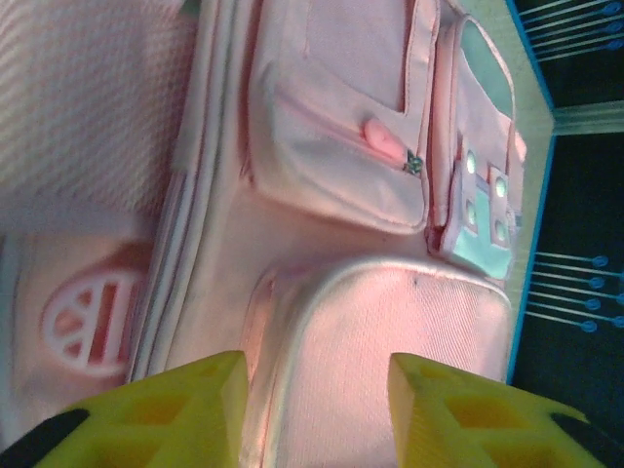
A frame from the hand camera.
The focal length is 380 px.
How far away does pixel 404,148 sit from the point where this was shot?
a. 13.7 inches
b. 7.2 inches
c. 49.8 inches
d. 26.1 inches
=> b
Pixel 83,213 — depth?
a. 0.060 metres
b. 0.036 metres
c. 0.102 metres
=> c
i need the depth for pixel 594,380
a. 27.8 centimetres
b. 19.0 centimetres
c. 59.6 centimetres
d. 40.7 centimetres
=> c
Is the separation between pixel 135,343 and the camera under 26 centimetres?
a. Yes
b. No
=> a
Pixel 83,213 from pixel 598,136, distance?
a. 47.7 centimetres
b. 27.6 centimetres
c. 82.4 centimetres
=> c
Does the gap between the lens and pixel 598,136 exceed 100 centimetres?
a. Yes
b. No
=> b
